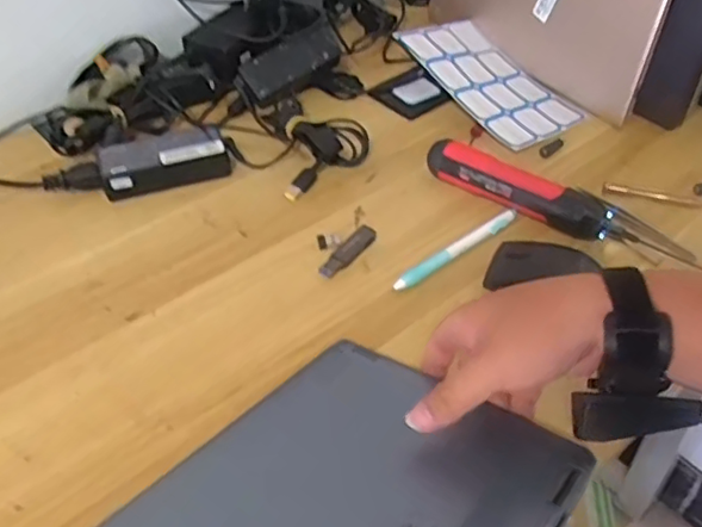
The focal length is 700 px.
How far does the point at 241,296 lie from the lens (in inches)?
21.53

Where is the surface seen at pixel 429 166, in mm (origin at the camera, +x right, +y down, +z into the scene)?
(71, -87, 624)

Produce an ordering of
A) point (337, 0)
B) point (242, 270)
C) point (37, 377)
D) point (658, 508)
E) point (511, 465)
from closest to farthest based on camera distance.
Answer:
point (511, 465)
point (37, 377)
point (242, 270)
point (337, 0)
point (658, 508)

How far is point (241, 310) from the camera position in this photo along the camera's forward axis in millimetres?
537

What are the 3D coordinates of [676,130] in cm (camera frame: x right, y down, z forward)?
(32.3, -13.2, 65.6)

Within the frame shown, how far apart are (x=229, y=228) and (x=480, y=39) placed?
0.366 m

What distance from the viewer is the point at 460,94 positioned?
2.280 ft

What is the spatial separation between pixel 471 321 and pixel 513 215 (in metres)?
0.221

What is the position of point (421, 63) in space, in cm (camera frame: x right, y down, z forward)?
(7.3, -20.4, 71.1)

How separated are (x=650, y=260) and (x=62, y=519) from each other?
44.7 cm

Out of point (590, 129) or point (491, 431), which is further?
point (590, 129)

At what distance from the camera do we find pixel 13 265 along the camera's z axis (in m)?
0.583

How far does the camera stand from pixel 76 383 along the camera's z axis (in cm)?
49.8

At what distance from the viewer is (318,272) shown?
0.557m

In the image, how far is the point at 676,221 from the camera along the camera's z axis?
573 millimetres

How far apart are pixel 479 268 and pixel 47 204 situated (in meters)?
0.367

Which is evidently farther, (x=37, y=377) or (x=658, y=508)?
(x=658, y=508)

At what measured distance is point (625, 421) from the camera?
1.228 ft

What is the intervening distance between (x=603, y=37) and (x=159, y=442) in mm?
549

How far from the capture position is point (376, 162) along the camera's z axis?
2.158 ft

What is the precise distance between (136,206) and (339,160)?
0.177 m

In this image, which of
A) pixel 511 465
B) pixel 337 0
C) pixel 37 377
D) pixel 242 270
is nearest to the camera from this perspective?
pixel 511 465

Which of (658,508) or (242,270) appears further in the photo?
(658,508)
